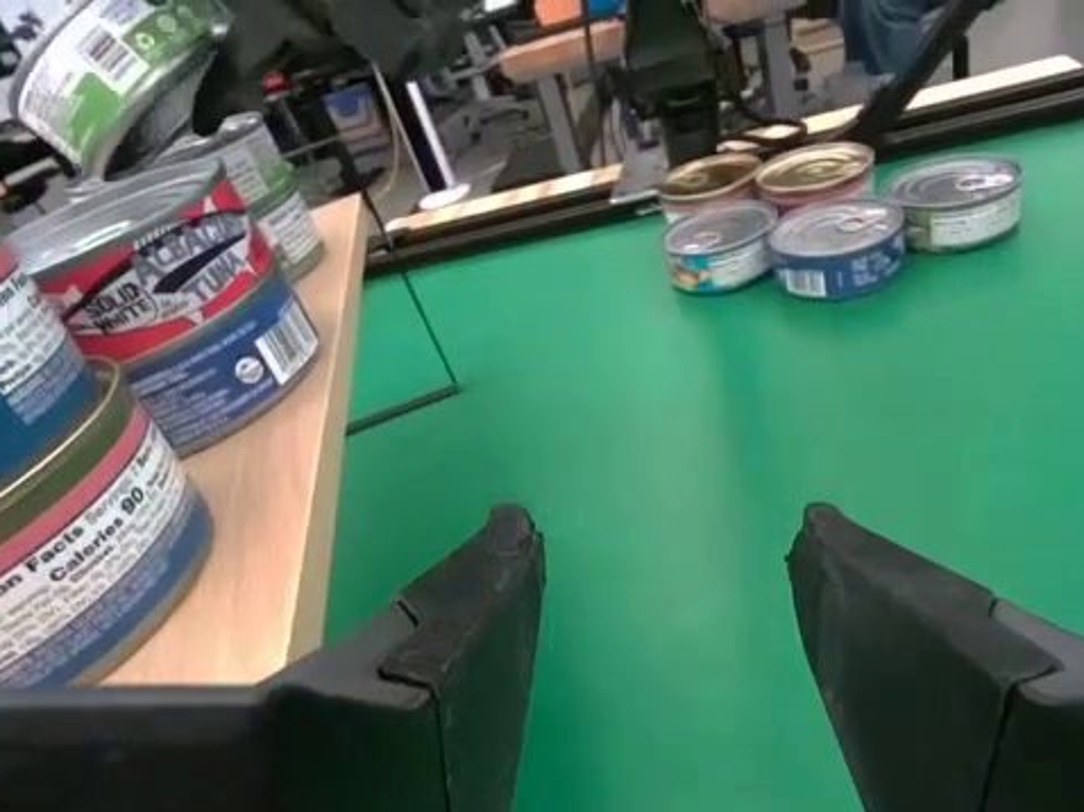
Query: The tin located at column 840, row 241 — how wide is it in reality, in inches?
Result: I'd say 3.2 in.
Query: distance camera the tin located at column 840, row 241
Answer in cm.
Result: Around 46.4 cm.
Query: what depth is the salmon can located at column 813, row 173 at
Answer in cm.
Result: The camera is 53.8 cm from the salmon can located at column 813, row 173.
